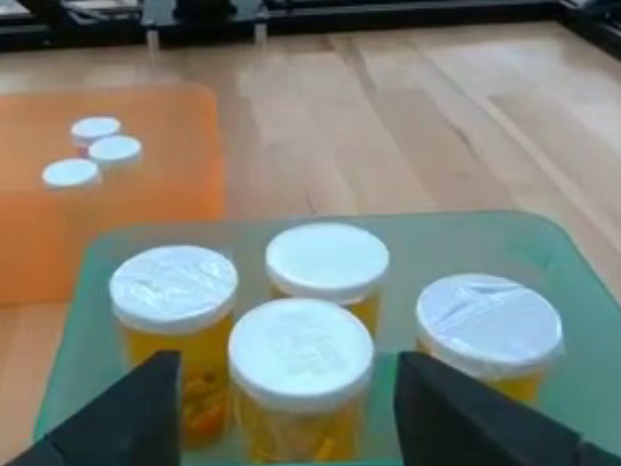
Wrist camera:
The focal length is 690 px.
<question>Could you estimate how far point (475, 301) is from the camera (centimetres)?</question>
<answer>24.0 cm.</answer>
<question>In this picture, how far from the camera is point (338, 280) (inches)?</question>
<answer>9.8 in.</answer>
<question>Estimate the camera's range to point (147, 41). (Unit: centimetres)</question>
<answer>67.4 cm.</answer>
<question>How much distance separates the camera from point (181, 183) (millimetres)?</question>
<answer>353 mm.</answer>
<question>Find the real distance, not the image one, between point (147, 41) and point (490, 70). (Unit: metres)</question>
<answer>0.325 m.</answer>
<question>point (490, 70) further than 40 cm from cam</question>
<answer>Yes.</answer>
